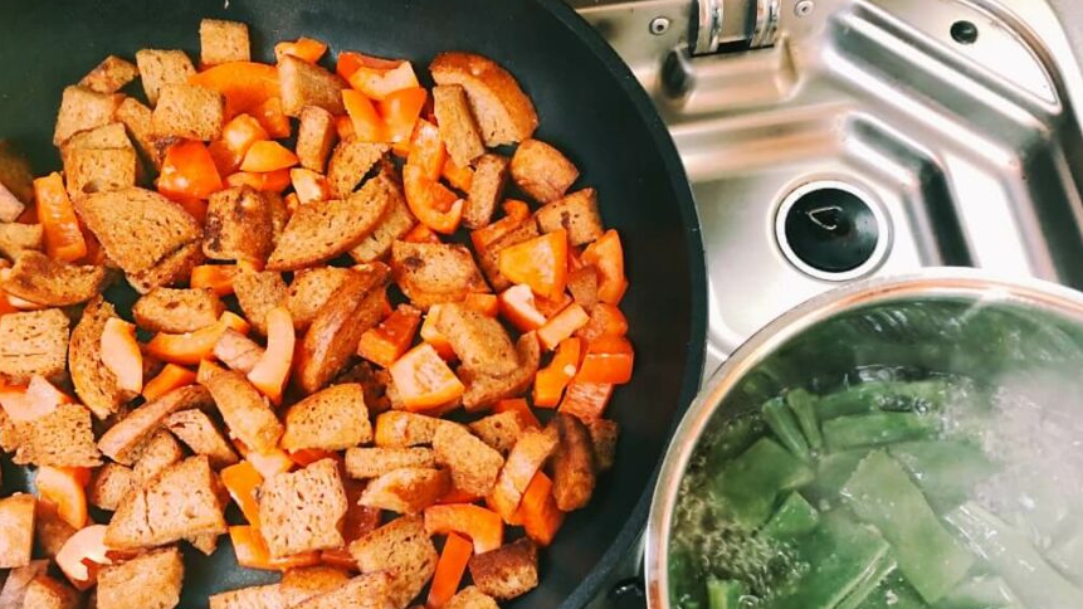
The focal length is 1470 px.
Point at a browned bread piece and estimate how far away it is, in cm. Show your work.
Location: (342, 324)
Endpoints: (303, 389), (380, 263)
Apparent size = sqrt((380 - 303)^2 + (389 - 263)^2) = 148 px
Real size: about 5.1 cm
Distance from the camera = focal length * real size / apparent size = 1470 * 5.1 / 148 = 50.7 cm
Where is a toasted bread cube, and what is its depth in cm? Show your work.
Location: (169, 508)
Endpoints: (106, 542), (216, 481)
Apparent size = sqrt((216 - 106)^2 + (542 - 481)^2) = 126 px
Real size: about 4.3 cm
Distance from the camera = focal length * real size / apparent size = 1470 * 4.3 / 126 = 50.2 cm
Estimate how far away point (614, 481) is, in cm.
50.5
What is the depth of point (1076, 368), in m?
0.415
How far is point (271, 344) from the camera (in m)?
0.522
